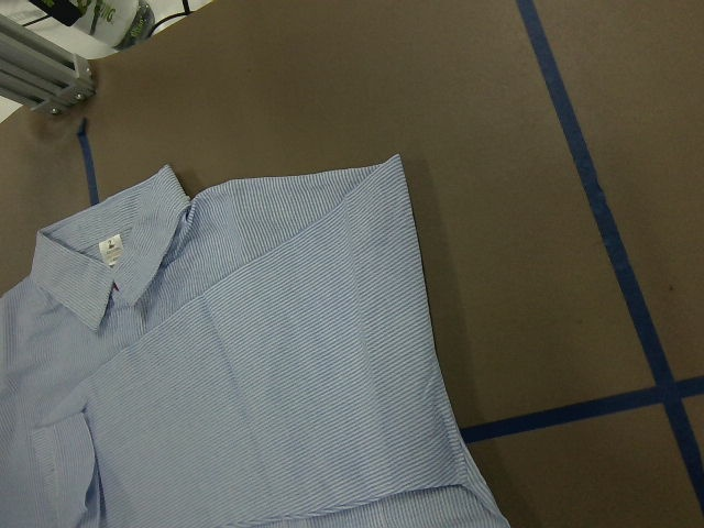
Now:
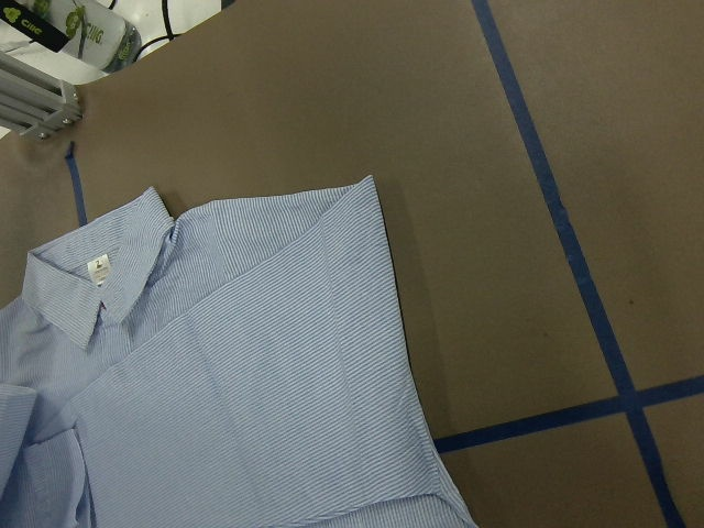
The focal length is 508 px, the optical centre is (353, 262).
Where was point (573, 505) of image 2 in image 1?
[606, 498]
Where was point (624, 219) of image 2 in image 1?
[665, 203]
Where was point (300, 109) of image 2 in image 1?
[324, 86]
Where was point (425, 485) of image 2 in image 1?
[450, 475]
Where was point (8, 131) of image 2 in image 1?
[19, 106]
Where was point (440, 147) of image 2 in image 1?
[471, 127]
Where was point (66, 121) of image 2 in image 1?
[79, 97]
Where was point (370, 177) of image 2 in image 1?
[397, 157]
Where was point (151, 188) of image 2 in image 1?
[166, 166]
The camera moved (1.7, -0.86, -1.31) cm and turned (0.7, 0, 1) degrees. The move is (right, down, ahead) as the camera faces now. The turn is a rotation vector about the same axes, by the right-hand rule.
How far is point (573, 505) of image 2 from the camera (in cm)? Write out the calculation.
Match in image 1: (606, 498)
Lens distortion: small
With the camera's turn undone = (606, 498) rotated by (-0.7, 0, -1) degrees = (612, 501)
Parallax in x = 612 − 573 = 39 px
Pixels from centre = 612 − 353 = 259 px
Depth = (focal length × move right − pixels from centre × move ahead) ÷ parallax = (508 × 1.7 − 259 × (-1.31)) ÷ 39 = (863.6 − (-339.29)) ÷ 39 = 1202.89 ÷ 39 = 30.8 cm
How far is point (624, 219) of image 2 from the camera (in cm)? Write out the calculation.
Match in image 1: (665, 203)
Lens distortion: small
With the camera's turn undone = (665, 203) rotated by (-0.7, 0, -1) degrees = (664, 204)
Parallax in x = 664 − 624 = 40 px
Pixels from centre = 664 − 353 = 311 px
Depth = (focal length × move right − pixels from centre × move ahead) ÷ parallax = (508 × 1.7 − 311 × (-1.31)) ÷ 40 = (863.6 − (-407.41)) ÷ 40 = 1271.01 ÷ 40 = 31.8 cm
